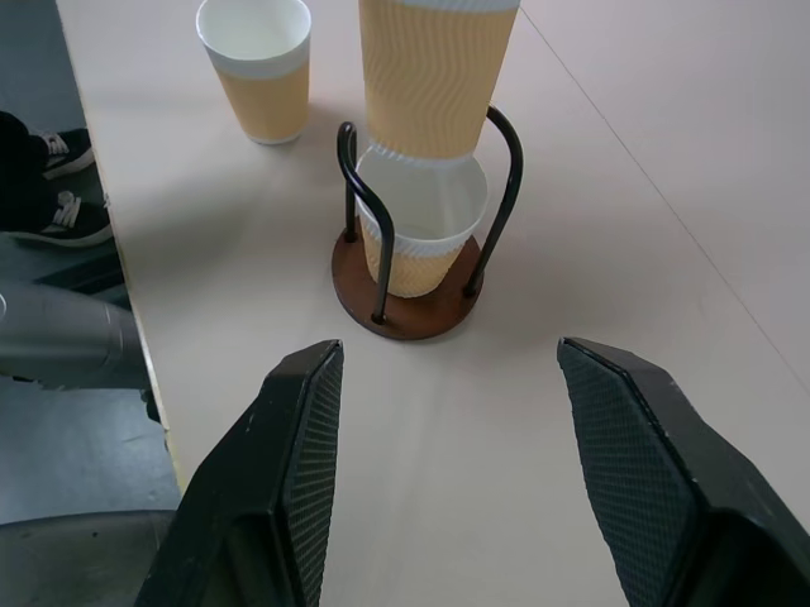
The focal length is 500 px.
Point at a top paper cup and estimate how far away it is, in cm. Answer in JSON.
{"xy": [434, 53], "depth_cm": 18.0}
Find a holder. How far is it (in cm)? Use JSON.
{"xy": [423, 316], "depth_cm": 32.4}
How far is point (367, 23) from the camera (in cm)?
18.7
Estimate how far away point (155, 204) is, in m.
0.352
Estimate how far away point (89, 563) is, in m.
0.400
